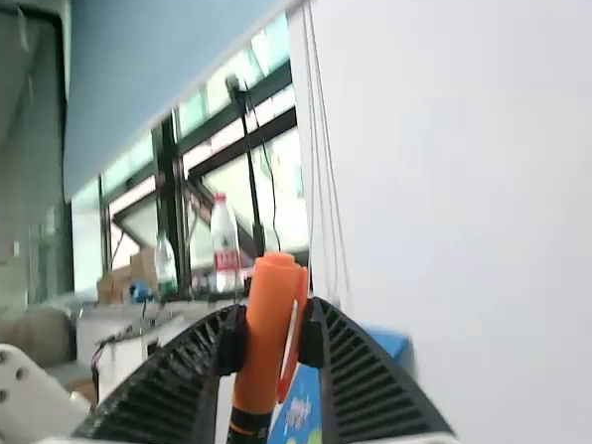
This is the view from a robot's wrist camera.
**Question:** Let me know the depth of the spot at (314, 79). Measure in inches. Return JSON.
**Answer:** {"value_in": 31.1}

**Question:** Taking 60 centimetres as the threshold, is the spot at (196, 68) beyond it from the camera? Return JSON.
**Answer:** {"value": true}

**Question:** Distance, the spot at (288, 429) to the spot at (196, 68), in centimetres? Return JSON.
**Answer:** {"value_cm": 84.6}

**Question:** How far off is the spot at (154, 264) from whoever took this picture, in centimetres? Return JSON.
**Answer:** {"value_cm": 141.7}

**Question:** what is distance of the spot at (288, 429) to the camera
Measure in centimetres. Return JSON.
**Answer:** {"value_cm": 67.0}

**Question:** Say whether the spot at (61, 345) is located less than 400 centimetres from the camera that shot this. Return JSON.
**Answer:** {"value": true}

